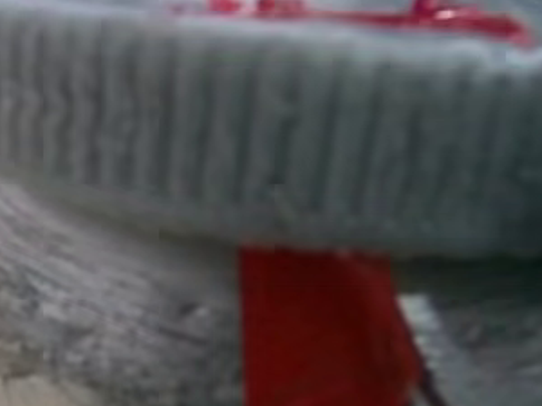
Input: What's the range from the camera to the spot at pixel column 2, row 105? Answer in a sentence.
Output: That's 57 mm.
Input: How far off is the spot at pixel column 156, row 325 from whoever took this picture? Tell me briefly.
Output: 58 mm.
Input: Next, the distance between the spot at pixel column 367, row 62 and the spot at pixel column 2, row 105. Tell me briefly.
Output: ~29 mm
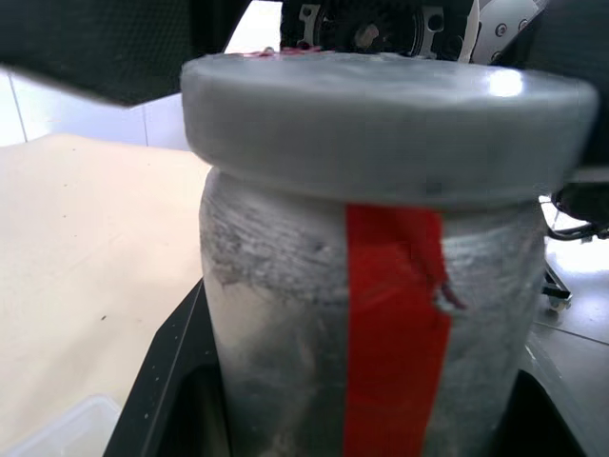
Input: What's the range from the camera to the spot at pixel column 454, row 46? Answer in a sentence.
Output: That's 129 mm.
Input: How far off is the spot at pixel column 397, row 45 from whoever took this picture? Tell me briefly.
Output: 131 mm.
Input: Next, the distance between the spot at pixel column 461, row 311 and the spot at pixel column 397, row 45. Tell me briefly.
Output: ~107 mm
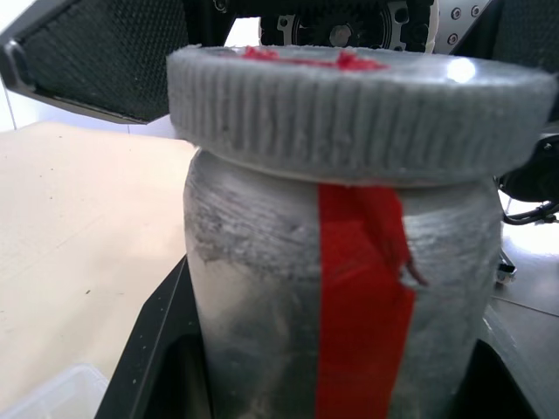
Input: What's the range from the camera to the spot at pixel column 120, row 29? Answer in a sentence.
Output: That's 64 mm.
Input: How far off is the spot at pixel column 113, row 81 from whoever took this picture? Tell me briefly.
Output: 67 mm.
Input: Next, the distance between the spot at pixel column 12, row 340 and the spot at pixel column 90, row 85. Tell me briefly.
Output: ~235 mm
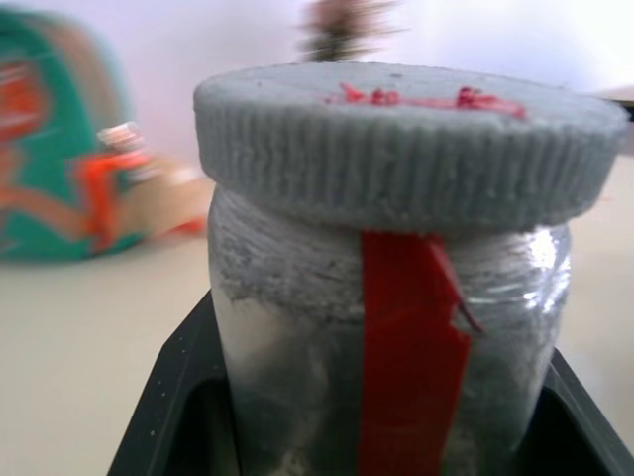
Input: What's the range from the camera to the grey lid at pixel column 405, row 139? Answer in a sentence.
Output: That's 49 mm.
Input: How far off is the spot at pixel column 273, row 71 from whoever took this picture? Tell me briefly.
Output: 72 mm.
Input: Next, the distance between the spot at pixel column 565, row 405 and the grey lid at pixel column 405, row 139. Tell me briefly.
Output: ~49 mm
